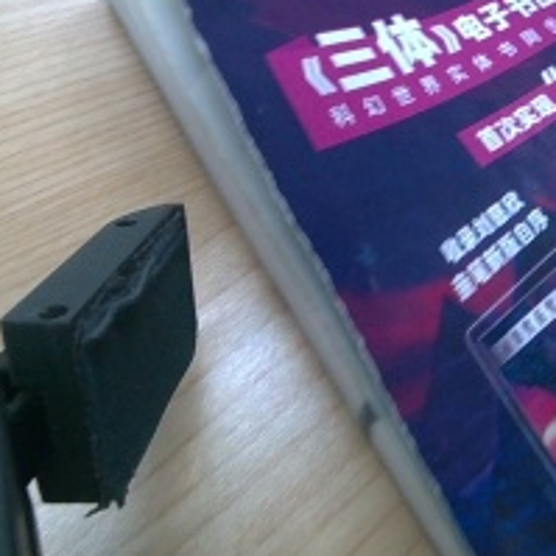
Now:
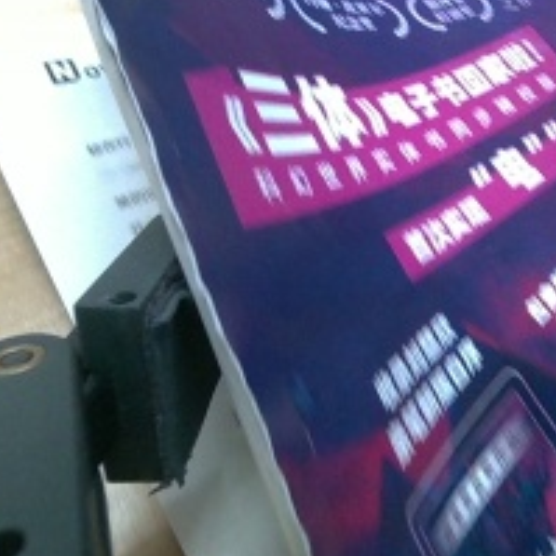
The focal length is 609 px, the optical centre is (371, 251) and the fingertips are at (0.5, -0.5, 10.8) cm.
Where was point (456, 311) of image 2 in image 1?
[525, 187]
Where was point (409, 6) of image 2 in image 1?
out of view
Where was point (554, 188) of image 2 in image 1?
out of view
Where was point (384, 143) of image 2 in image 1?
[457, 58]
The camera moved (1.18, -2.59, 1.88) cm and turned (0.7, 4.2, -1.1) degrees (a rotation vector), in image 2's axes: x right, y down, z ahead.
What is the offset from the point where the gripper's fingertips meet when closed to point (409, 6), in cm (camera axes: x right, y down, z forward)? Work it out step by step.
Match in image 1: out of view, so can't triangulate
Estimated depth ~ 16.7 cm
Right of the camera = (x - centre x) * depth / focal length = (409 - 371) * 16.7 / 609 = 1.0 cm
Down from the camera = (y - centre y) * depth / focal length = (6 - 251) * 16.7 / 609 = -6.7 cm
From the fingertips = (right, down, depth) - fingertips = (1.0, -6.7, 16.7) - (0.5, -0.5, 10.8) = (0.5, -6.2, 5.9) cm
Is that point where the fingertips would close? no
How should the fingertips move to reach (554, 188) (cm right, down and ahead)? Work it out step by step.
Match in image 1: out of view, so can't triangulate
Estimated depth ~ 14.6 cm
Right of the camera = (x - centre x) * depth / focal length = (554 - 371) * 14.6 / 609 = 4.4 cm
Down from the camera = (y - centre y) * depth / focal length = (188 - 251) * 14.6 / 609 = -1.5 cm
From the fingertips = (right, down, depth) - fingertips = (4.4, -1.5, 14.6) - (0.5, -0.5, 10.8) = (3.9, -1.0, 3.8) cm
Is that point where the fingertips would close? no
